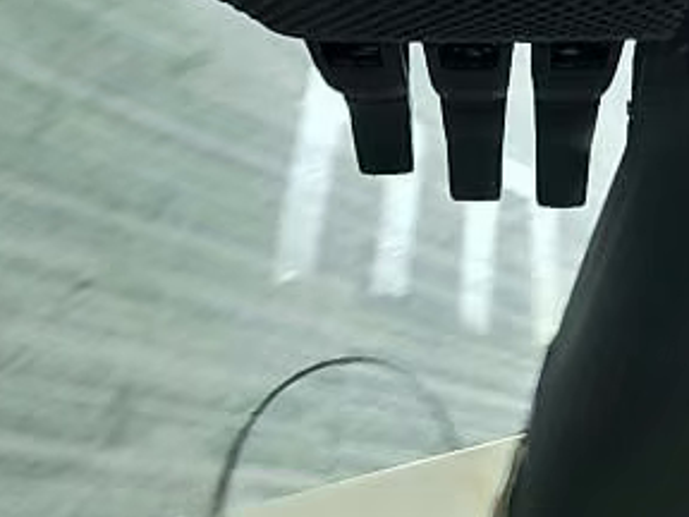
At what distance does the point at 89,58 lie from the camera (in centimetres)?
77.7

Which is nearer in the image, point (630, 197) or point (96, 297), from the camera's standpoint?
point (630, 197)

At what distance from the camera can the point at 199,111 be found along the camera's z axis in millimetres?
822

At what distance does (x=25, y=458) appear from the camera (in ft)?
2.152

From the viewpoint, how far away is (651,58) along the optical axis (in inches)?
2.20

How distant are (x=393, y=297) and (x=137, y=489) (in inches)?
12.82

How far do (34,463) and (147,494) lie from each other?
0.089 metres

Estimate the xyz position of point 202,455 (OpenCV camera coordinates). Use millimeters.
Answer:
(-119, 173, 724)

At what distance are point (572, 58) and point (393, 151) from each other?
0.229 ft

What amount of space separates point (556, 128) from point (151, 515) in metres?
0.612

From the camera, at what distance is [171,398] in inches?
28.52

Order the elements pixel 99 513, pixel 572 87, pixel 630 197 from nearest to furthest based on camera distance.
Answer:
pixel 630 197 < pixel 572 87 < pixel 99 513

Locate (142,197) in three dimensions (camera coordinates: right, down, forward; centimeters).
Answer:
(-18.8, -6.2, 76.6)

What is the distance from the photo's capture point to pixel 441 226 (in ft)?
3.104

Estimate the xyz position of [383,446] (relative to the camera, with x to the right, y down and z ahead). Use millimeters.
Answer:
(47, 201, 824)

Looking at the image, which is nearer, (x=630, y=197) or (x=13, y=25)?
(x=630, y=197)

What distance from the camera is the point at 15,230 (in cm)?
70.3

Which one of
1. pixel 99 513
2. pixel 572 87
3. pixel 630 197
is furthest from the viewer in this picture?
pixel 99 513

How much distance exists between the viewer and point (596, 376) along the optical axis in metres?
0.061

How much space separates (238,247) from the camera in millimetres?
802

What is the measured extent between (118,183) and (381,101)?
636mm

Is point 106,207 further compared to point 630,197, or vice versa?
point 106,207

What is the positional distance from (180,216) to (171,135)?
88 mm
